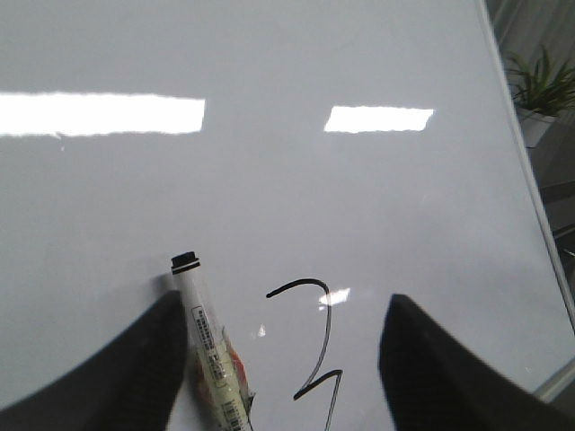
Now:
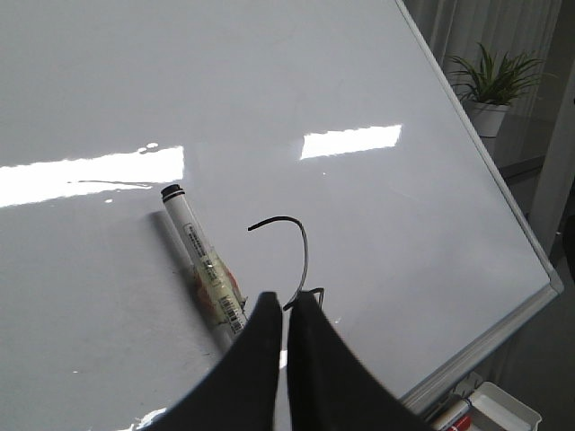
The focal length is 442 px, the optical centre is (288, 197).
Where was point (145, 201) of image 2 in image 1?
[153, 260]
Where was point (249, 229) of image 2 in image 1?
[268, 296]
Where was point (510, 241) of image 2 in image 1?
[547, 306]
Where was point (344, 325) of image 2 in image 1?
[357, 415]
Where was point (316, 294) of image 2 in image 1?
[333, 378]
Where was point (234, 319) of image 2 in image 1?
[238, 429]
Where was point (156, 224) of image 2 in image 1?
[161, 292]
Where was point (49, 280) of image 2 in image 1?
[21, 368]
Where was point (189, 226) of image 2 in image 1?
[198, 310]
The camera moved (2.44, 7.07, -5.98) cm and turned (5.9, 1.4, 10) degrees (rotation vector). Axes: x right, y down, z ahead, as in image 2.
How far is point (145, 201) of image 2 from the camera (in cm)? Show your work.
In image 1: (153, 260)
Lens distortion: small
With the camera's turn undone = (153, 260) rotated by (-5.9, -1.4, -10) degrees = (155, 332)
Parallax in y = 332 - 201 = 131 px
Pixels from centre = 332 - 197 = 135 px
Depth = (focal length · move down - pixels from centre · move ahead) / parallax = (442 · 7.07 - 135 · (-5.98)) / 131 = (3124.94 - (-807.3)) / 131 = 3932.24 / 131 = 30.0 cm
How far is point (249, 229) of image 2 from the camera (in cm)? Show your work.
In image 1: (268, 296)
Lens distortion: small
With the camera's turn undone = (268, 296) rotated by (-5.9, -1.4, -10) degrees = (279, 348)
Parallax in y = 348 - 229 = 119 px
Pixels from centre = 348 - 197 = 151 px
Depth = (focal length · move down - pixels from centre · move ahead) / parallax = (442 · 7.07 - 151 · (-5.98)) / 119 = (3124.94 - (-902.98)) / 119 = 4027.92 / 119 = 33.8 cm
